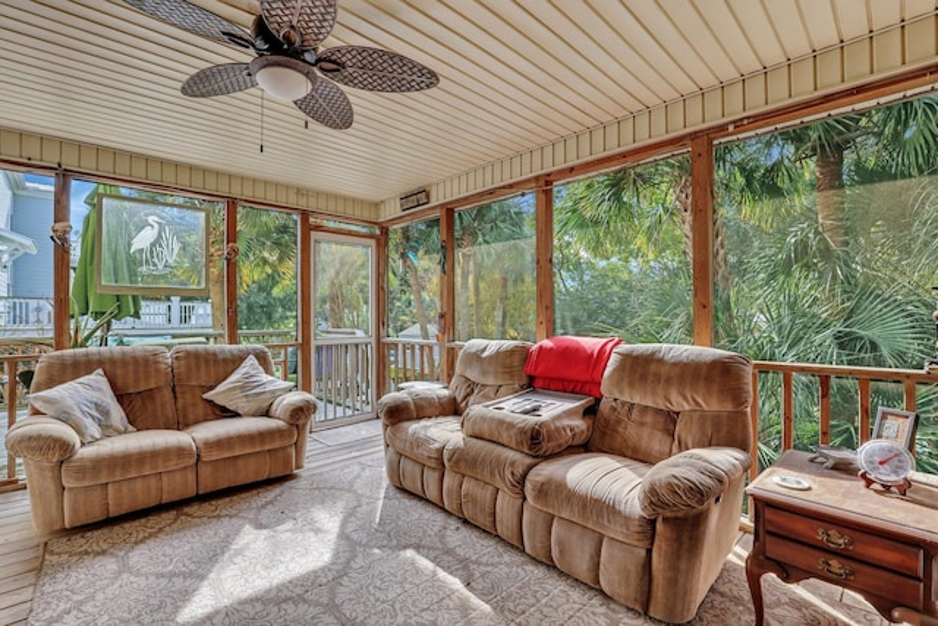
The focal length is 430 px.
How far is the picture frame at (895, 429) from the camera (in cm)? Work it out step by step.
Endpoints: (873, 424), (916, 432)
Physical size ≈ 17.6 cm
Size in pixels = √((916 − 873)² + (432 − 424)²) = 44 px
Distance from the camera = focal length × physical size ÷ size in pixels = 430 × 17.6 ÷ 44 = 172.0 cm
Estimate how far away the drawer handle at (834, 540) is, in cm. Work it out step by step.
Endpoints: (817, 535), (852, 541)
Physical size ≈ 12.8 cm
Size in pixels = √((852 − 817)² + (541 − 535)²) = 36 px
Distance from the camera = focal length × physical size ÷ size in pixels = 430 × 12.8 ÷ 36 = 152.9 cm
